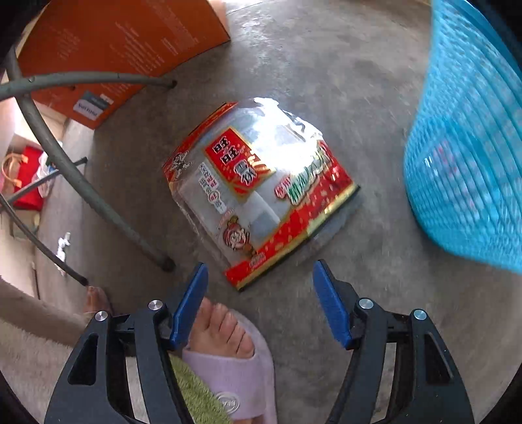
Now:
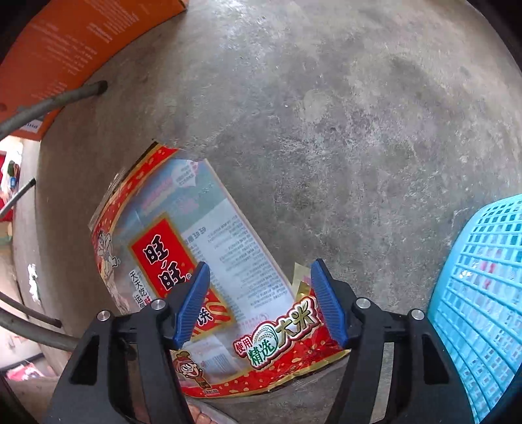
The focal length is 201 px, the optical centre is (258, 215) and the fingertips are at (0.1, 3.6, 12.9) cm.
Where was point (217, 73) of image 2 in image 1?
[257, 77]
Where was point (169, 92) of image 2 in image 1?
[227, 86]
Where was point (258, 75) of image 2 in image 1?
[281, 76]
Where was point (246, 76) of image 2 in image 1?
[274, 77]
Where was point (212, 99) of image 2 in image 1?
[256, 89]
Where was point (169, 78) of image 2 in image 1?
[226, 79]
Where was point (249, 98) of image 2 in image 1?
[276, 87]
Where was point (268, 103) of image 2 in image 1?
[287, 88]
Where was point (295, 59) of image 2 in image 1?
[300, 67]
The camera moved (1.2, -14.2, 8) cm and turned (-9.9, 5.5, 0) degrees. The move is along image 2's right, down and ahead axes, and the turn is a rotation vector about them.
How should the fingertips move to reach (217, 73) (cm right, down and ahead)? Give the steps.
In image 1: (257, 77)
Lens distortion: too large to triangulate
Depth by eye ≈ 15.3 cm
Right of the camera ≈ -3.9 cm
Down from the camera ≈ -13.4 cm
From the fingertips = (right, down, depth) - fingertips = (-3.9, -13.4, 15.3) - (0.1, 3.6, 12.9) = (-4.0, -17.0, 2.4) cm
Would closing now pinch that exact spot? no
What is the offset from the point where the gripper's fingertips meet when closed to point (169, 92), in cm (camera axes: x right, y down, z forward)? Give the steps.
In image 1: (227, 86)
Lens distortion: too large to triangulate
Depth by eye ≈ 16.4 cm
Right of the camera ≈ -9.3 cm
Down from the camera ≈ -12.7 cm
From the fingertips = (right, down, depth) - fingertips = (-9.3, -12.7, 16.4) - (0.1, 3.6, 12.9) = (-9.4, -16.3, 3.5) cm
Would closing now pinch that exact spot? no
